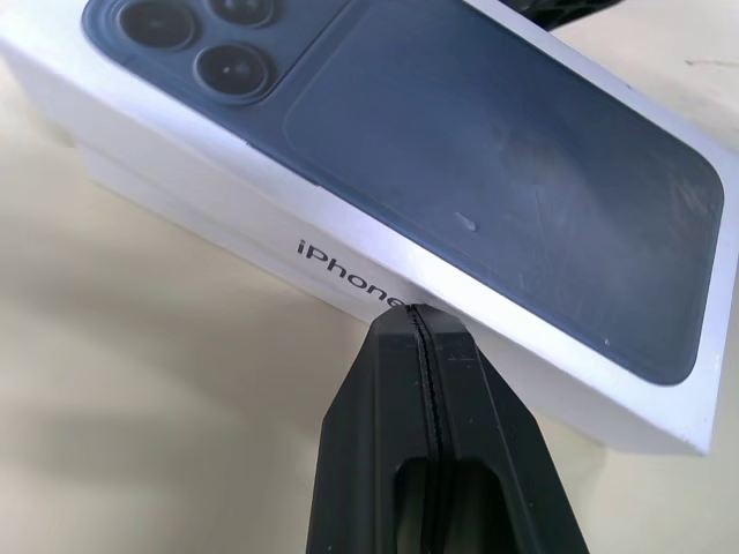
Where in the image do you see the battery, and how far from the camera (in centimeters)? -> no battery visible
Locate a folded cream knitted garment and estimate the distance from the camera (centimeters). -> not found
